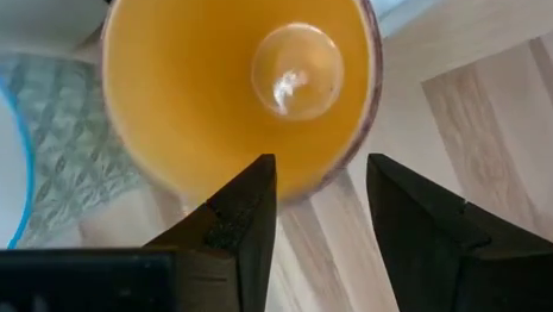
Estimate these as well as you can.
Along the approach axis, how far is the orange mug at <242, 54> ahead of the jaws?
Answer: Roughly 6.0 centimeters.
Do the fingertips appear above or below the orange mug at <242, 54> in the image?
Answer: In the image, the fingertips are below the orange mug at <242, 54>.
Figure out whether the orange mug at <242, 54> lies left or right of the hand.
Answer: I'd say left.
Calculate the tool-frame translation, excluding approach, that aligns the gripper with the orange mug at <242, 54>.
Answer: It's 2.9 centimeters to the left and 2.0 centimeters up.
